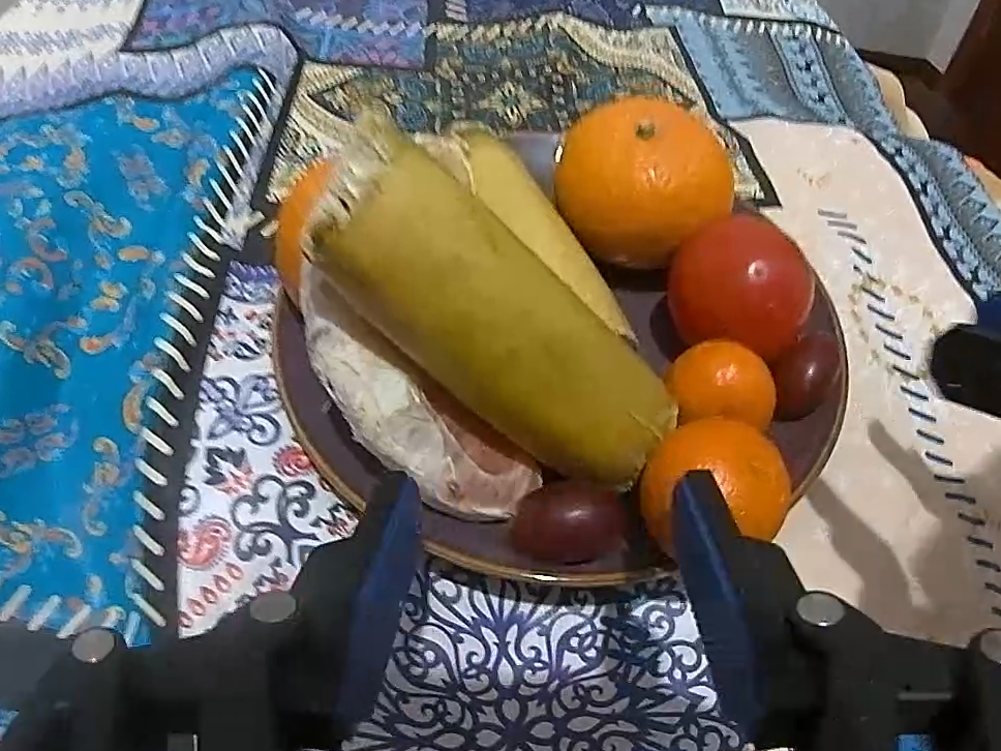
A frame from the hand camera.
Which direction, left or right, should a viewer glance to move from the red tomato at <740, 280> over to the dark red date-like fruit at <574, 518> in this picture? left
Picture this frame reflected across its horizontal center line. On which side of the dark red date-like fruit at <574, 518>, left or right, does the red tomato at <740, 280> land? right
After mirroring the image top-to-bottom, which would appear higher, the red tomato at <740, 280> or the dark red date-like fruit at <574, 518>? the dark red date-like fruit
